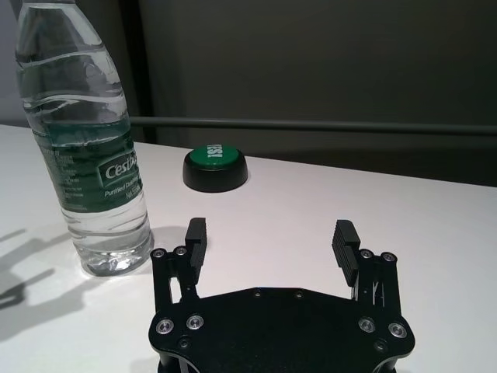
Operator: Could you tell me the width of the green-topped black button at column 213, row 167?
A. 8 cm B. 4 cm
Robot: A
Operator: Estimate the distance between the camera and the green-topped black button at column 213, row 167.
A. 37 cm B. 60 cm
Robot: A
